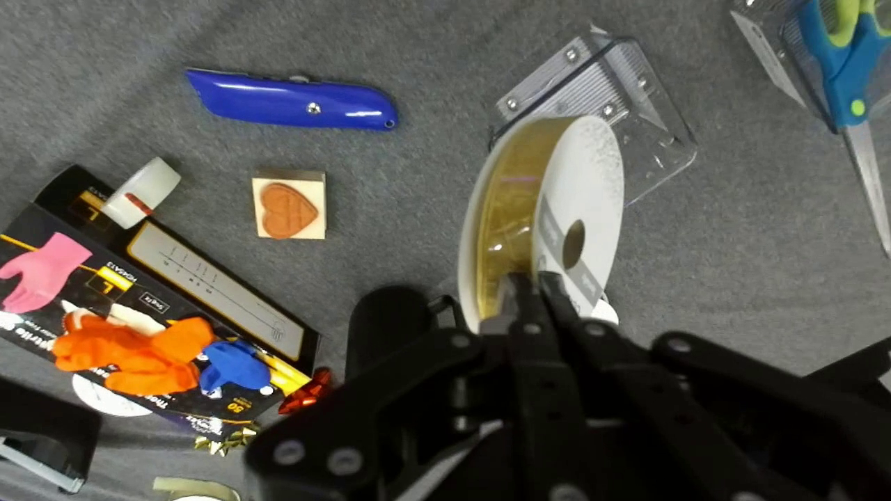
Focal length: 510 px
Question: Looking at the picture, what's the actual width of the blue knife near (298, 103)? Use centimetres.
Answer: My estimate is 3.2 cm.

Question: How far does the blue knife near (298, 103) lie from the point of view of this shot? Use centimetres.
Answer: About 35.7 cm from the camera.

